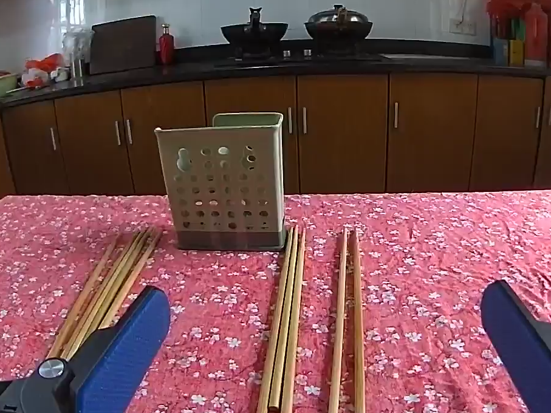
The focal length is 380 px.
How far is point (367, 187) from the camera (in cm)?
166.0
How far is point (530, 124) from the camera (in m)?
1.62
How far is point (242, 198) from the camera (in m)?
0.39
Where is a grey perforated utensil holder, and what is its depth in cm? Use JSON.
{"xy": [223, 172], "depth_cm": 37.9}
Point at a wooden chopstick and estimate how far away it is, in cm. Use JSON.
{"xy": [342, 271], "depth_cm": 36.8}
